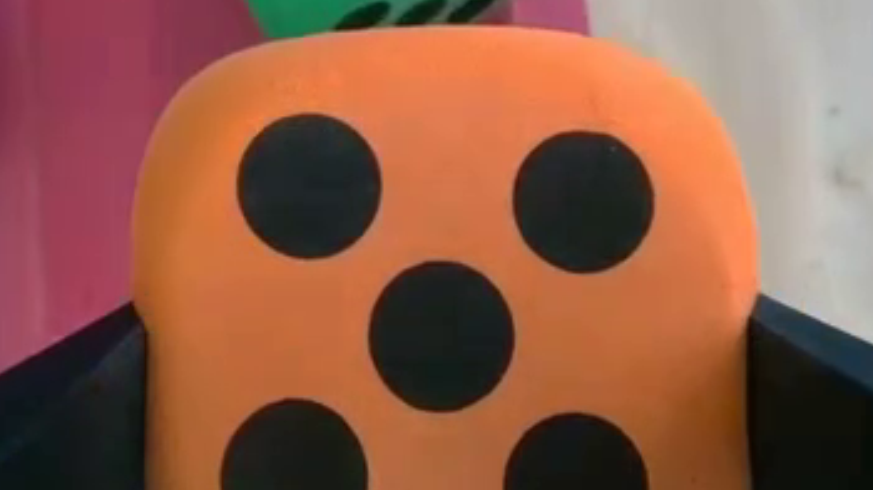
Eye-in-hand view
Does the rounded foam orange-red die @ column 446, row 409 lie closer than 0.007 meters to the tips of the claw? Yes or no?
no
